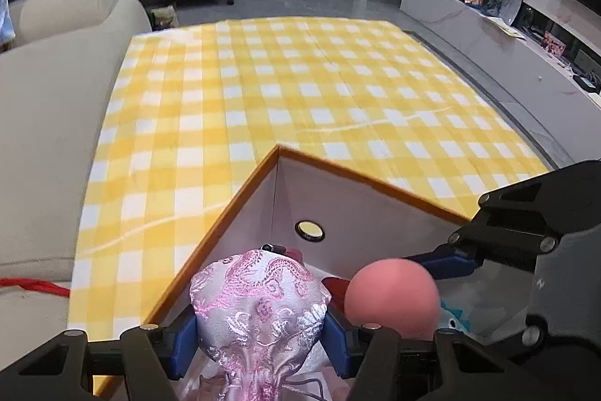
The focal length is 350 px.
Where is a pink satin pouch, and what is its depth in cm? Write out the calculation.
Pixel: (260, 308)
Endpoints: (200, 342), (323, 316)
Size in the image = √((323 - 200)² + (342 - 316)²) = 126 px
True size ≈ 4.7 cm
Depth = focal length · true size / size in the image = 350 · 4.7 / 126 = 13.1 cm
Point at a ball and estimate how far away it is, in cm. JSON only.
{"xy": [394, 294], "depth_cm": 14.6}
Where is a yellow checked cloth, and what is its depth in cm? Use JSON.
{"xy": [201, 101], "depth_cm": 41.5}
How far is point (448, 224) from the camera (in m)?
0.181
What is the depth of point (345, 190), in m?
0.200
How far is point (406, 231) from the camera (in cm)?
20.2
